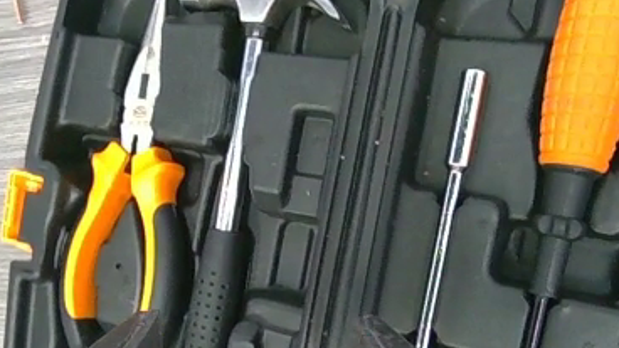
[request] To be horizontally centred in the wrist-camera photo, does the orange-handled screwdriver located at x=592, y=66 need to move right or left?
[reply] left
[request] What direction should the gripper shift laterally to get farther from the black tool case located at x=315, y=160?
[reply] left
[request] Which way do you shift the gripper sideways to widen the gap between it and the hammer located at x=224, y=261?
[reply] right
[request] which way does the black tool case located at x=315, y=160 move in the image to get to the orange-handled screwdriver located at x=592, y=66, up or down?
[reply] up
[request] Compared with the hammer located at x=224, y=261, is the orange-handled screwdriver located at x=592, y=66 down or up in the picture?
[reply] up
